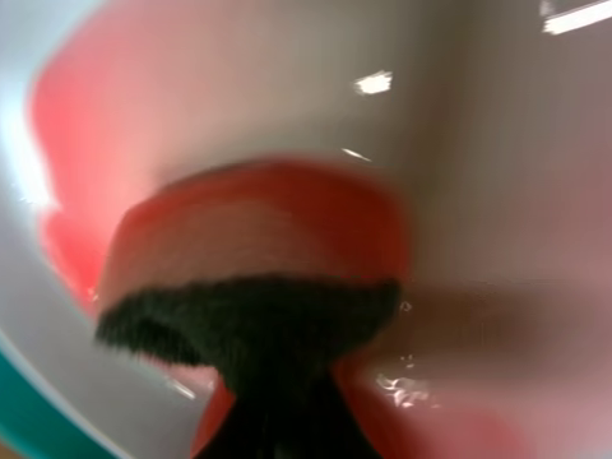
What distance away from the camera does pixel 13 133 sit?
0.302 ft

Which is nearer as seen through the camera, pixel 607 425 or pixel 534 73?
pixel 534 73

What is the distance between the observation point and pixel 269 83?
76 mm

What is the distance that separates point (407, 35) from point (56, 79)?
0.070 metres

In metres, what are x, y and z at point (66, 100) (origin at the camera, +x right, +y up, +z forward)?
(-0.051, 0.028, 0.085)

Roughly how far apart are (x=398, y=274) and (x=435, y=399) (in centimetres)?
3.5

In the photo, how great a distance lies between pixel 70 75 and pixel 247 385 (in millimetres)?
71

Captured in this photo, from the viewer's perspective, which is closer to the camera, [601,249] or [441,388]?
[601,249]

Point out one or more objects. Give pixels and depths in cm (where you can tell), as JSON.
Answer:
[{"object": "plate", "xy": [522, 191], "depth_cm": 7.3}, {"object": "red-soaked sponge", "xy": [254, 249]}]

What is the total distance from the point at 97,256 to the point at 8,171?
30mm

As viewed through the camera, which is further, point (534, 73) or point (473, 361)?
point (473, 361)

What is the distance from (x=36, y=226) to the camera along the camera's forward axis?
106 mm

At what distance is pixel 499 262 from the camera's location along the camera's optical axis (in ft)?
0.262

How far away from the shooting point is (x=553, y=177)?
71mm

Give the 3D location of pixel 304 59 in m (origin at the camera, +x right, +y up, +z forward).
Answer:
(0.000, 0.030, 0.072)

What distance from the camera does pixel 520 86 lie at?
0.216ft

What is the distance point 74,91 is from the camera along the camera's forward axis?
0.275ft

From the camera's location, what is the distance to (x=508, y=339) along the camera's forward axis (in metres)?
0.086
